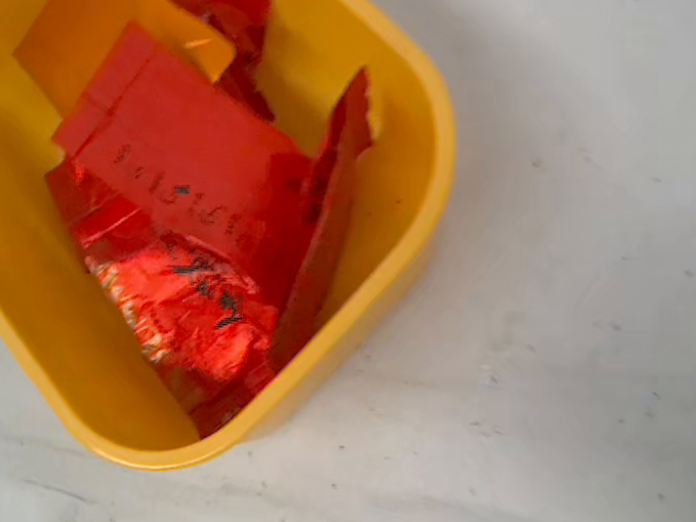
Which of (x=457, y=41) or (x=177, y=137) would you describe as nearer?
(x=177, y=137)

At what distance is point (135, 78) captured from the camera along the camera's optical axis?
10.28 inches

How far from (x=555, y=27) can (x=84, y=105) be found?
0.184 metres

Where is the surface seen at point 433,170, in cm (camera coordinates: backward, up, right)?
(-22.2, 2.5, 2.6)

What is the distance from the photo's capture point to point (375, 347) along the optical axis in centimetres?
26.7

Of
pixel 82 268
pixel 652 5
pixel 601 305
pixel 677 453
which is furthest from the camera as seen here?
pixel 82 268

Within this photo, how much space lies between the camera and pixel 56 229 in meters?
0.317

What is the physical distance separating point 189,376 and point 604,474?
0.511 feet

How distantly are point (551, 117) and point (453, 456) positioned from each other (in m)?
0.127

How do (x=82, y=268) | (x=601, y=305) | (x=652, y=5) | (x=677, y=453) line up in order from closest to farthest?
(x=677, y=453) → (x=601, y=305) → (x=652, y=5) → (x=82, y=268)

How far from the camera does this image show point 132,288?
0.274 metres

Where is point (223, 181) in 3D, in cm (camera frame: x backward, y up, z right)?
(-26.0, 2.7, -4.7)

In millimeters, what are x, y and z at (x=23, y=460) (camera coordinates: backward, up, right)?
(-299, -85, -149)

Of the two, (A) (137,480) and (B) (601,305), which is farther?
(A) (137,480)

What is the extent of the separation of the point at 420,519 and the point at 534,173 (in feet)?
0.421

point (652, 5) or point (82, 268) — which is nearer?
point (652, 5)

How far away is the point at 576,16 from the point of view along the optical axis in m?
0.287

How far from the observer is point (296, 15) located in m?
0.282

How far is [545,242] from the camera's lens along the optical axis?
261 mm

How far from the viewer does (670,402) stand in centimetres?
23.2

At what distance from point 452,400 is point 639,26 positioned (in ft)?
0.494

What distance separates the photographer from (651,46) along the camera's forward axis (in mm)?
274

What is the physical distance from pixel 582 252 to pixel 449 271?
0.158ft
